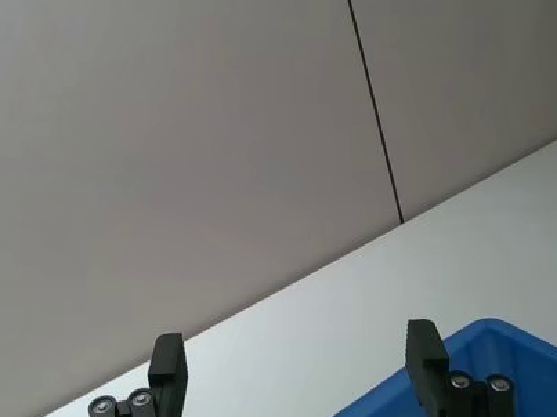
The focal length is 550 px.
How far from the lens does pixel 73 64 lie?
0.45m

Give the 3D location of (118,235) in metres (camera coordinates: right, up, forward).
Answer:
(-0.145, -0.024, 0.493)

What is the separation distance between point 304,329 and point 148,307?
149 millimetres

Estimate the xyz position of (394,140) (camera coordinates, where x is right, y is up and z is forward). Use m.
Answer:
(0.134, 0.079, 0.628)

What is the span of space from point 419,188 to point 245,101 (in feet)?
0.83

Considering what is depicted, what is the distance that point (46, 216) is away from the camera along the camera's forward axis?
1.518 feet

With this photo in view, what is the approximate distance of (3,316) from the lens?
0.47m

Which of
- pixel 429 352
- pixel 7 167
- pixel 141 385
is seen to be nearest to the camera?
pixel 429 352

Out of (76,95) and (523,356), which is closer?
(523,356)

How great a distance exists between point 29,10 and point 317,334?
0.38 meters

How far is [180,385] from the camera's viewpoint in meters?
0.17

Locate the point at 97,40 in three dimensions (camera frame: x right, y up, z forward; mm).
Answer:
(-158, 146, 459)

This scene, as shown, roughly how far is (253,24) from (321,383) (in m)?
0.33

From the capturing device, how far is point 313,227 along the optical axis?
23.59 inches

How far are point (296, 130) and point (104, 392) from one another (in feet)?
1.02

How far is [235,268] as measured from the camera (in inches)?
22.06

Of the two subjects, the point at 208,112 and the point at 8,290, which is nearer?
the point at 8,290

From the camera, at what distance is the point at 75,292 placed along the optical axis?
0.49 metres

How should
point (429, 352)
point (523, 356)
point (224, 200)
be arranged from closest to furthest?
point (429, 352) < point (523, 356) < point (224, 200)

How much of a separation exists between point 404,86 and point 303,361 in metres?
0.33

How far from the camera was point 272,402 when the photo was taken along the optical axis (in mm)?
444

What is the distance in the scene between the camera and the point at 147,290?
0.52m

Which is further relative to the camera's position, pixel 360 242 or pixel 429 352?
pixel 360 242
